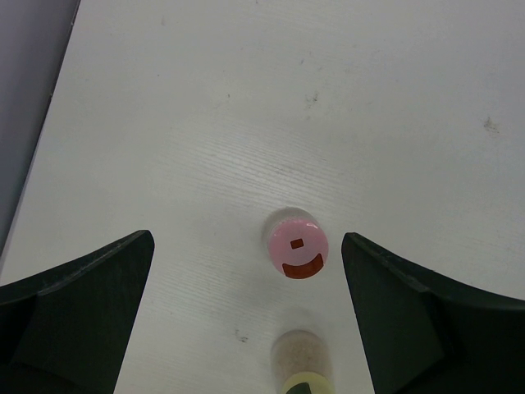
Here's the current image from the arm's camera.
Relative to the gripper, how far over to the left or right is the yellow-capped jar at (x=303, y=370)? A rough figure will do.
I'd say 4 centimeters to the right.

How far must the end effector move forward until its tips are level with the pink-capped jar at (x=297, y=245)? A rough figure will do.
5 centimeters or so.

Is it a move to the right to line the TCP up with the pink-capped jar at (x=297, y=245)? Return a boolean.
true

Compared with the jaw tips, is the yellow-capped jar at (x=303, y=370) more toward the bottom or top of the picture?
The yellow-capped jar at (x=303, y=370) is nearer the bottom of the picture than the jaw tips.

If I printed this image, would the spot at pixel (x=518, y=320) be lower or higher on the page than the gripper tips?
The spot at pixel (x=518, y=320) is lower in the image.

